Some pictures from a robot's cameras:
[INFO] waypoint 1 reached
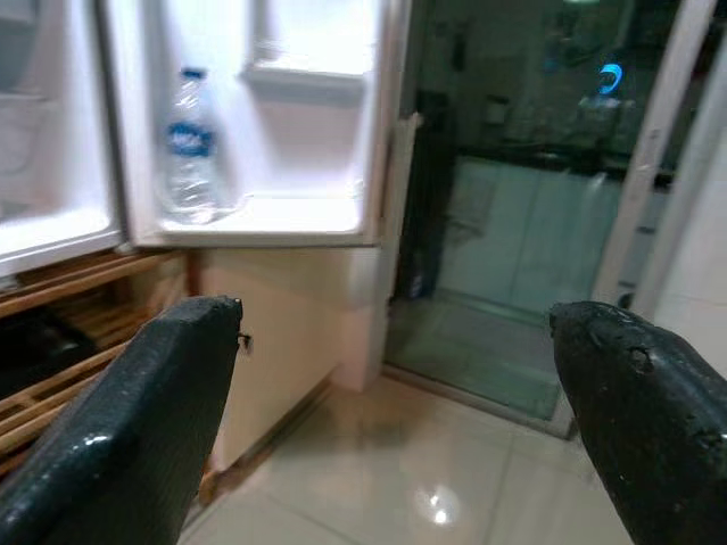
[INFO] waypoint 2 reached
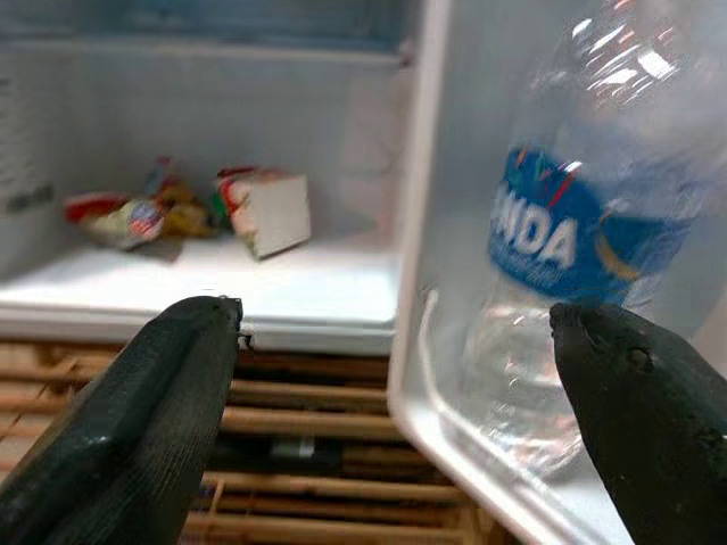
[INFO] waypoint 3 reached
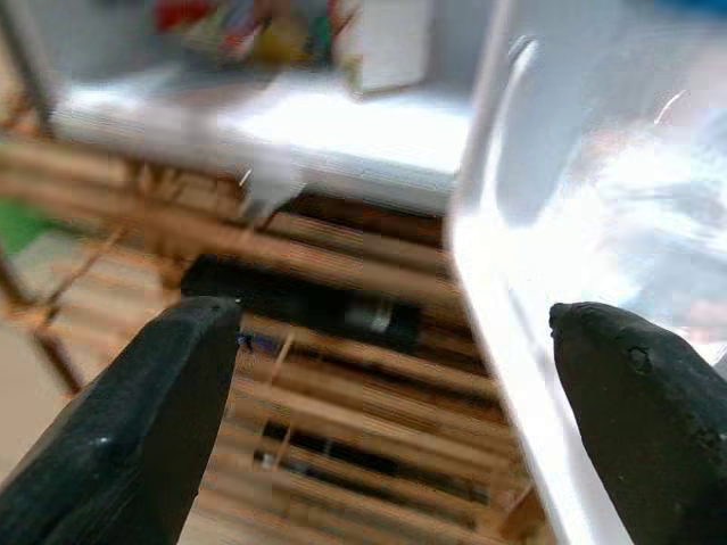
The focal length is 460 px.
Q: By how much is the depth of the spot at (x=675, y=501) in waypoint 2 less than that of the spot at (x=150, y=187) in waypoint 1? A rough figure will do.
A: 59 centimetres.
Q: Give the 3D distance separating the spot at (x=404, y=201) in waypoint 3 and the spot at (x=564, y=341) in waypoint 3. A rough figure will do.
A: Around 24 centimetres.
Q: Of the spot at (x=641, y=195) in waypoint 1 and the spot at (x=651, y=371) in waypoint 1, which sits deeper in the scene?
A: The spot at (x=641, y=195) in waypoint 1.
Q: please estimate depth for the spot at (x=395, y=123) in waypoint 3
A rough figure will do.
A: Around 33 centimetres.
